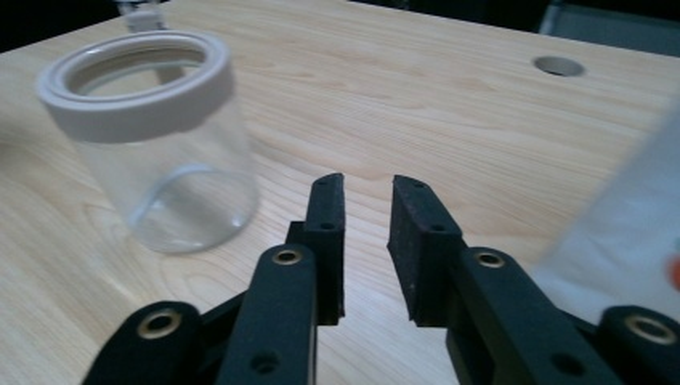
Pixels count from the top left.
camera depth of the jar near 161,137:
5.5 in
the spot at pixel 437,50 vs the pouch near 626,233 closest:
the pouch near 626,233
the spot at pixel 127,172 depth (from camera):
5.9 in
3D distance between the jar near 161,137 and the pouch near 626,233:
9.8 in
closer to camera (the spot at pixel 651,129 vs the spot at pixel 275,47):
the spot at pixel 651,129
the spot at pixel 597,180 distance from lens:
9.1 in
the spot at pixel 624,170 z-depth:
9.4 in
